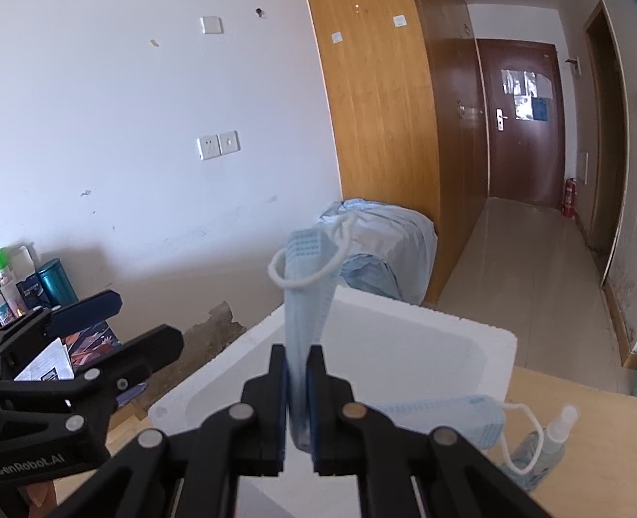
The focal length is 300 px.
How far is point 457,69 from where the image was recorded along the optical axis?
1579 mm

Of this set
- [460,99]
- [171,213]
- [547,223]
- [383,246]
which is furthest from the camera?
[547,223]

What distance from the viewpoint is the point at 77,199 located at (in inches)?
25.68

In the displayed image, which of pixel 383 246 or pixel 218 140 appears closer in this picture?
pixel 218 140

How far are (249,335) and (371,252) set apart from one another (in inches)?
40.24

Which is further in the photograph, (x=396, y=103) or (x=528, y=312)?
(x=528, y=312)

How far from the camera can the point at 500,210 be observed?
284.7 cm

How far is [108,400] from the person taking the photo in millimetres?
81

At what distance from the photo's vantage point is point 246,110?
1.089m

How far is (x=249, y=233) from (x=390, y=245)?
1.956 feet

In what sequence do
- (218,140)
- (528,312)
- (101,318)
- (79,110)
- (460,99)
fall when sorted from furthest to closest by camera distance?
(460,99)
(528,312)
(218,140)
(79,110)
(101,318)

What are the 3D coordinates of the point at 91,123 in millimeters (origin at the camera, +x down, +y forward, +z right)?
(-429, 634, -669)

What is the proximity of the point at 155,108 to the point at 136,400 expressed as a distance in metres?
0.889

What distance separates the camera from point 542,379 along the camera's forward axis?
27.6 cm

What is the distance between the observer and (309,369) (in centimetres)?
10.0

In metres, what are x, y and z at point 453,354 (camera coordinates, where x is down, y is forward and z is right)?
(0.063, 0.181, 0.094)

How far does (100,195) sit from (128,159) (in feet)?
0.473

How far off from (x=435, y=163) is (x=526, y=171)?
8.436 ft

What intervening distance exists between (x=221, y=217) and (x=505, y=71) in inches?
140.04

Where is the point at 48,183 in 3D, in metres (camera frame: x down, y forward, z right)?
(-0.234, 0.565, -0.762)

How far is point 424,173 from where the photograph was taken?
1367 mm

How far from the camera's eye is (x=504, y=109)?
2685mm
